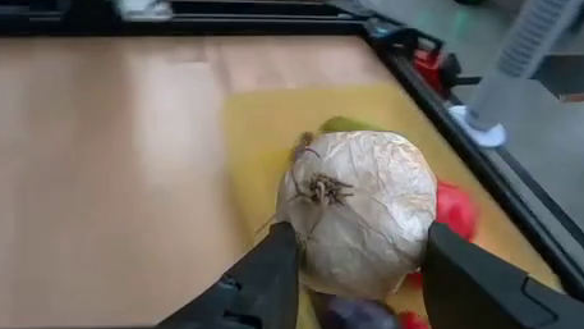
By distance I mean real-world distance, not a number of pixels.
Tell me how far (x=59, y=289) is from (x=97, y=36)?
340 millimetres

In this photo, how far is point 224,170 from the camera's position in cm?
40.3

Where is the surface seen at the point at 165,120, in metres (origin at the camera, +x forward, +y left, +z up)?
(0.437, 0.130, 0.044)

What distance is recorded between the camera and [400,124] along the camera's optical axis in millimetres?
432

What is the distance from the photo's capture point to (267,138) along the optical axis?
0.431 metres

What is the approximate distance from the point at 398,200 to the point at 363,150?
1.7 centimetres

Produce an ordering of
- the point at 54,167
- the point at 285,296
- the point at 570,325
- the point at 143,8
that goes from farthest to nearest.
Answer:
the point at 143,8
the point at 54,167
the point at 285,296
the point at 570,325

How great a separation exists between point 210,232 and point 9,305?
0.471 ft

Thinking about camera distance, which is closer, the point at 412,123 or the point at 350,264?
the point at 350,264

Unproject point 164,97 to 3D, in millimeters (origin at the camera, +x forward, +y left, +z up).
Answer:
(463, 138, 72)

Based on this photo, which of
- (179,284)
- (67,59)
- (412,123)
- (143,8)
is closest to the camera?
(179,284)

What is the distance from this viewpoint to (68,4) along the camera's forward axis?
493 mm

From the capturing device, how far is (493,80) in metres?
1.922

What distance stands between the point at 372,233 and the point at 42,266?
295mm

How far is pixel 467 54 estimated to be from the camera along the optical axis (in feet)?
9.158

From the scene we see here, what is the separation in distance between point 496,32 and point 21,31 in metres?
3.380

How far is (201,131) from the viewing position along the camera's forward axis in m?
0.435

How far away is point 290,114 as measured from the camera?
42.5 centimetres

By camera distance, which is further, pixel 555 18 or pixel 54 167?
pixel 555 18

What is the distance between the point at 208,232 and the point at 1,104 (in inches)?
9.76

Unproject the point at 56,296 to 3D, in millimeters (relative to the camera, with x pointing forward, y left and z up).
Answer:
(294, 164, -92)

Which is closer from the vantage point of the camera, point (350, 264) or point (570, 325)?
point (570, 325)

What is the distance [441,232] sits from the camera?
9.5cm
